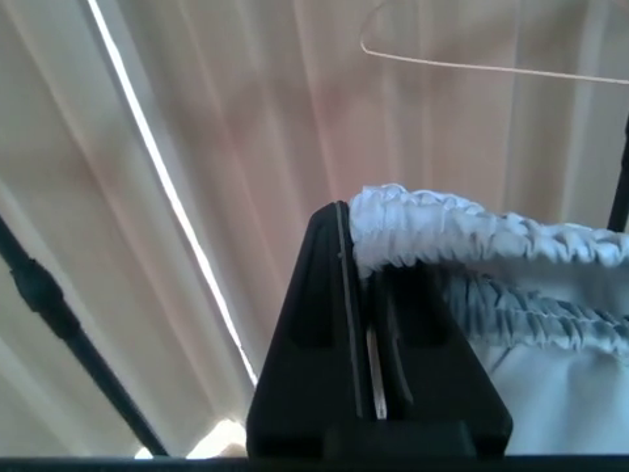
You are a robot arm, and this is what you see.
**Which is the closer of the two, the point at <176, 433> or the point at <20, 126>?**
The point at <20, 126>.

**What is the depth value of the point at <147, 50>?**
25.0 in.

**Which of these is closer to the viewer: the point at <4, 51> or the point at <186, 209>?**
The point at <4, 51>.

